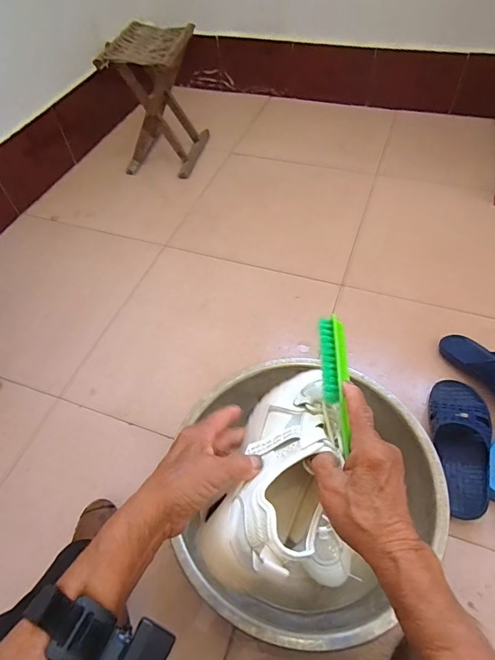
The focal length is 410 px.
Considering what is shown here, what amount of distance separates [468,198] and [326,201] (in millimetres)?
411

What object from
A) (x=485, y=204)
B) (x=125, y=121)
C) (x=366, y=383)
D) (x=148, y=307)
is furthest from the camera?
(x=125, y=121)

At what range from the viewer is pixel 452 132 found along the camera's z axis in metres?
1.345

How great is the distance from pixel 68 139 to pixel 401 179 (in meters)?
1.080

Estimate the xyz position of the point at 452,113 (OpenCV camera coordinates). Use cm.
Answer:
(70.5, -74.7, 140.1)

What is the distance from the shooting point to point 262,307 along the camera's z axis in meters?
0.958

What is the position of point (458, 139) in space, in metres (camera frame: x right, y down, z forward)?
(0.687, -0.620, 1.322)

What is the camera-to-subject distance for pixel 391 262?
1031mm

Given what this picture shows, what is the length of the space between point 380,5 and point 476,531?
4.961 ft

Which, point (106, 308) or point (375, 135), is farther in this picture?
point (375, 135)

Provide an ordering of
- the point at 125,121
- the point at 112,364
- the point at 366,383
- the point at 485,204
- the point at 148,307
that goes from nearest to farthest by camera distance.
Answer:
the point at 366,383
the point at 112,364
the point at 148,307
the point at 485,204
the point at 125,121

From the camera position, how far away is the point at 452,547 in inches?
26.35

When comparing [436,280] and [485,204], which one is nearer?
[436,280]

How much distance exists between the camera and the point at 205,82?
162.4cm

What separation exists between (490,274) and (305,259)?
442 mm

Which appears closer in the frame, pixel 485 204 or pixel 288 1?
pixel 485 204

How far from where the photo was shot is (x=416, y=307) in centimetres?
93.9

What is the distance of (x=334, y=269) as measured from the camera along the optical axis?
1.034 metres

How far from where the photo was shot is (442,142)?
132.4 cm

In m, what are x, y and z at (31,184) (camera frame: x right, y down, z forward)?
(-0.666, -0.450, 1.253)

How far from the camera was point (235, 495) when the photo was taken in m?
0.340

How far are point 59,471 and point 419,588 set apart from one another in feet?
2.232

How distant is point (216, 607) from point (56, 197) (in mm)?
1231
